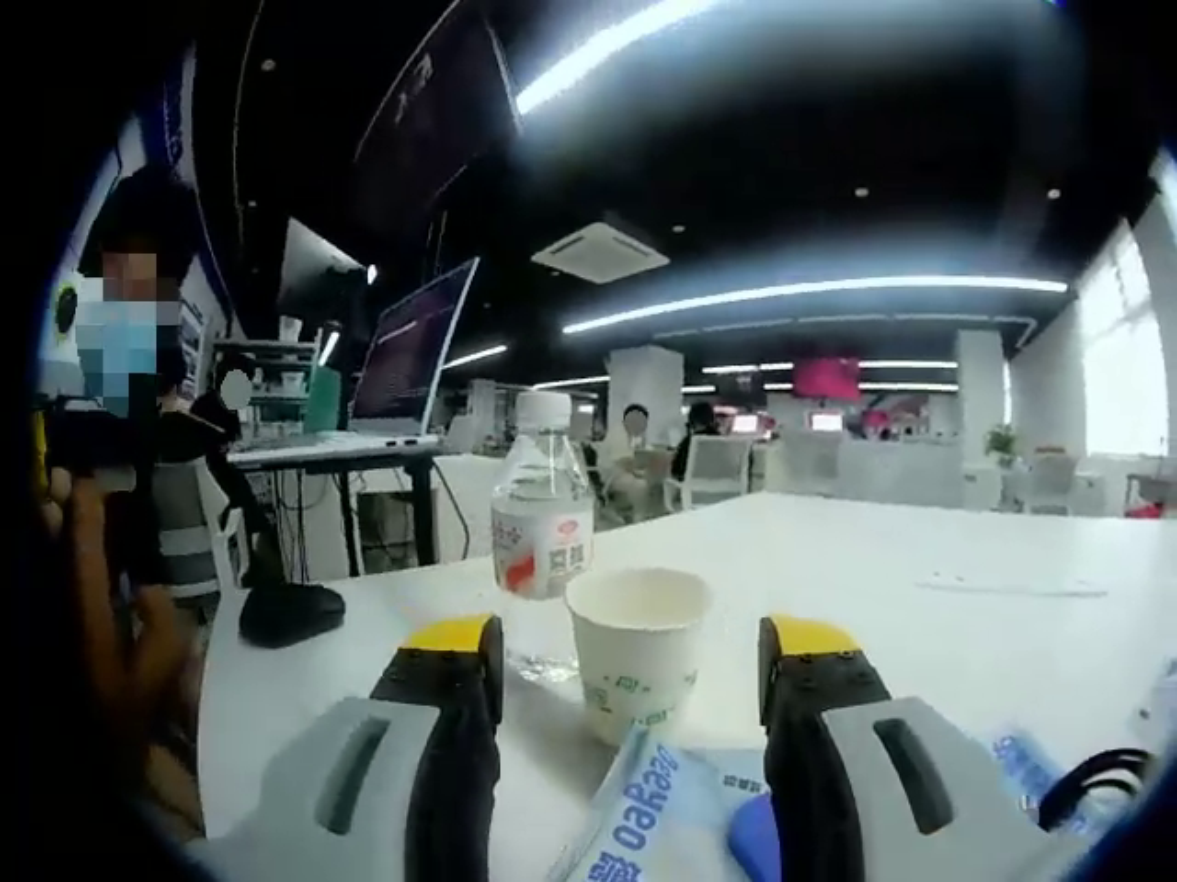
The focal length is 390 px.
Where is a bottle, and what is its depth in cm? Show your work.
Position in the image: (541, 500)
Opposite edges: (493, 536), (591, 536)
Size in the image = 591 - 493 = 98 px
Actual size ≈ 5.5 cm
Depth = focal length * actual size / size in the image = 390 * 5.5 / 98 = 21.9 cm
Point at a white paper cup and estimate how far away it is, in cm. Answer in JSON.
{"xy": [655, 651], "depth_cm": 14.0}
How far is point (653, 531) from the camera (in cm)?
61.5
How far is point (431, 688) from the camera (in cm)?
6.1
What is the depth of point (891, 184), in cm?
180.6
